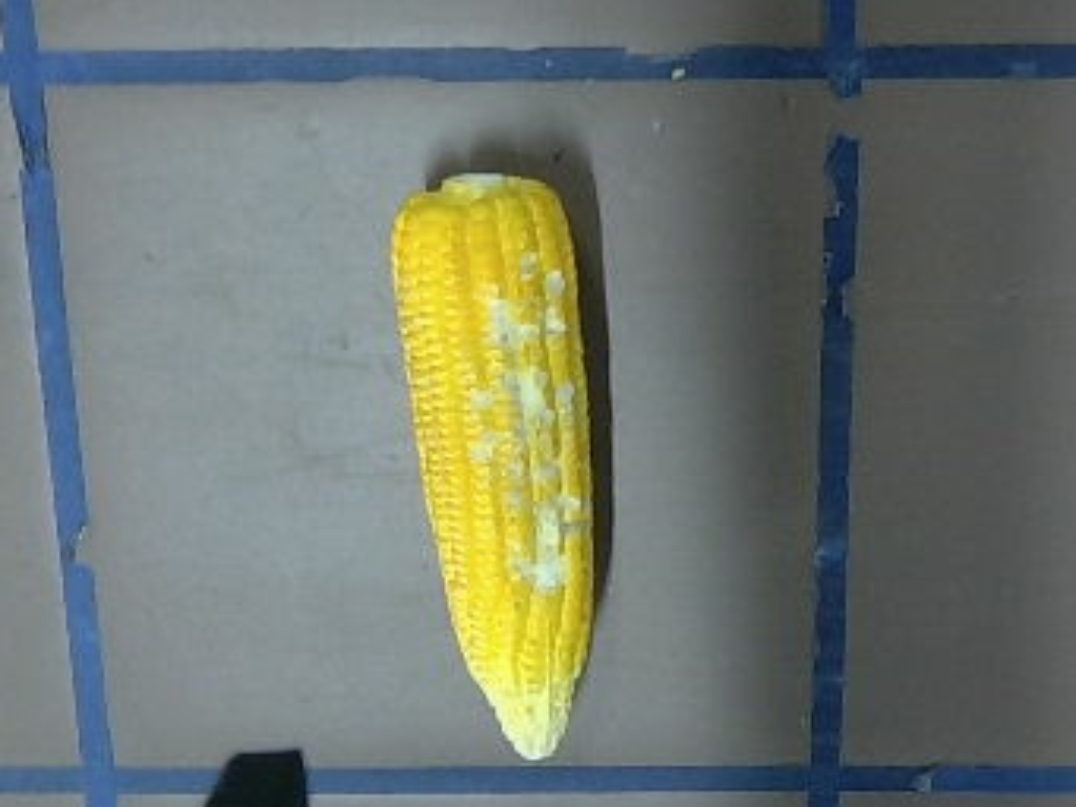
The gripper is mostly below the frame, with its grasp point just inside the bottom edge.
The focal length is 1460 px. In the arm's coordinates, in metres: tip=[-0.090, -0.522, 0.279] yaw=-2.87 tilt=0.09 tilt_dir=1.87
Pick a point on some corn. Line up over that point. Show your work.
Corn: pixel (484, 278)
Spot straight below the gripper: (675, 250)
Offset right in the image: about -0.052 m
Offset up in the image: about 0.002 m
Image right, in the arm's axes = (cos(yaw), sin(yaw)) = (cos(-2.87), sin(-2.87)) = (-0.963, -0.268)
Image up, in the arm's axes = (-sin(yaw), cos(yaw)) = (0.268, -0.963)
Move = offset right * image right + offset up * image up = -0.052 * (-0.963, -0.268) + 0.002 * (0.268, -0.963) = (0.051, 0.012) m
Goal = tip + move = (-0.090, -0.522) + (0.051, 0.012) = (-0.039, -0.510) m
Length of the move = sqrt(0.051^2 + 0.012^2) = 0.052 m
Lined up to begin with (within 0.02 m)? 0.052 >= 0.02, so no
